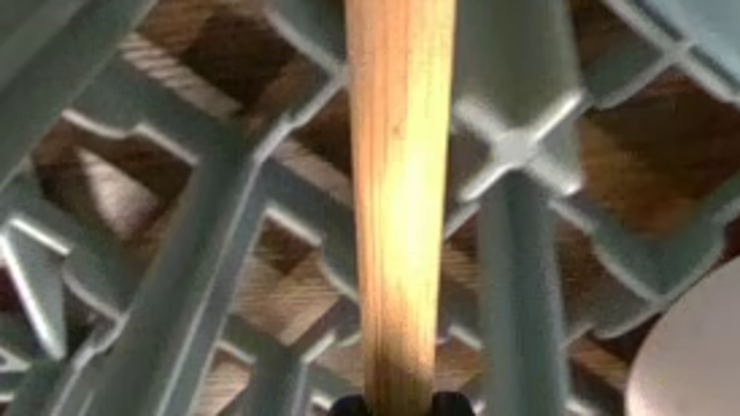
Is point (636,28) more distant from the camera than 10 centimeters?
yep
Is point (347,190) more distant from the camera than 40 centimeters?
nope
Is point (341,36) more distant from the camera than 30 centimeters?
nope
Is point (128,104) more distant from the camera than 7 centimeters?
yep
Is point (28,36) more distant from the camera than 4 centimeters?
yep
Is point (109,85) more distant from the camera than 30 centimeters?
nope
